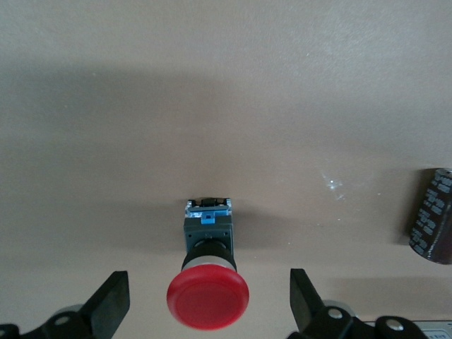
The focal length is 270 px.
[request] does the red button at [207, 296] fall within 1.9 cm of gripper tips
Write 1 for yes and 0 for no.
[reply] 0
